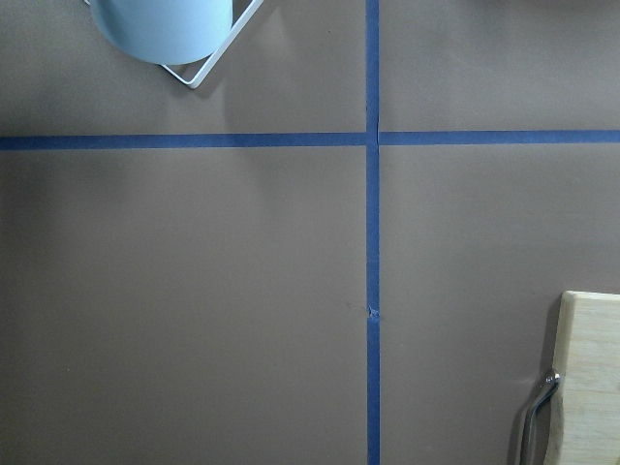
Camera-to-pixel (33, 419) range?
35.2 cm

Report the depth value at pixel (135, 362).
34.9 cm

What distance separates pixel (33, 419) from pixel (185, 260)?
17.6 cm

